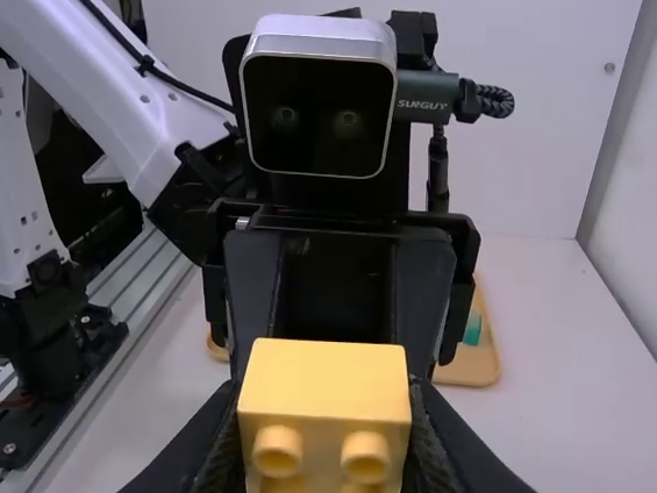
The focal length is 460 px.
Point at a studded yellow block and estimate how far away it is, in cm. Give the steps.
Position in the image: (325, 413)
Edges: (240, 423), (409, 423)
Apparent span = 409 - 240 = 169 px
Actual span ~ 3.0 cm
Distance = focal length * actual span / apparent span = 460 * 3.0 / 169 = 8.2 cm
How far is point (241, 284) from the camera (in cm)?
13.5
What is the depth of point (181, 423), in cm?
50.3
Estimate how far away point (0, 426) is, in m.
0.448
